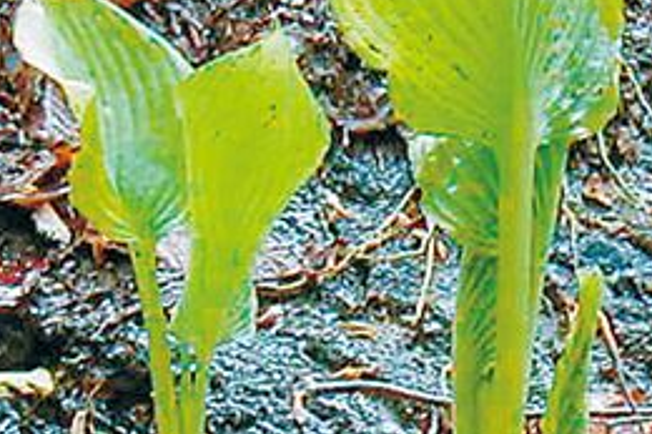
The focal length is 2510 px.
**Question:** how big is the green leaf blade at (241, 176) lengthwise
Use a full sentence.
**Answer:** The estimate for the length of the green leaf blade at (241, 176) is 8.3 cm.

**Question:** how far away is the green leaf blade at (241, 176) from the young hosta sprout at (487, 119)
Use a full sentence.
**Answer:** A straight line from the young hosta sprout at (487, 119) to the green leaf blade at (241, 176) would be 6.4 cm long.

